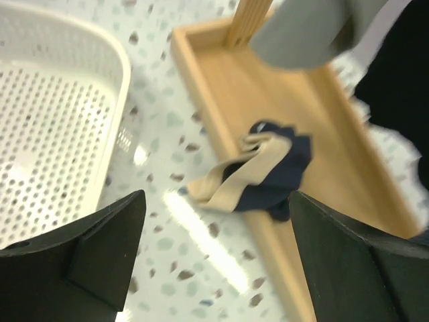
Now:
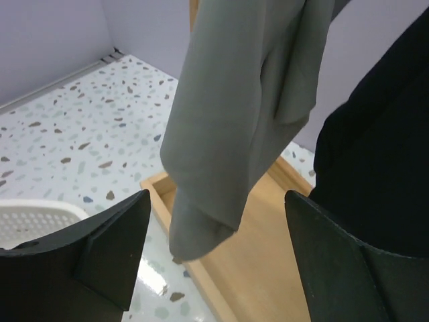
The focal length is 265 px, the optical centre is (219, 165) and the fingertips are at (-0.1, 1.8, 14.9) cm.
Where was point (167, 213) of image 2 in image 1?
[199, 74]
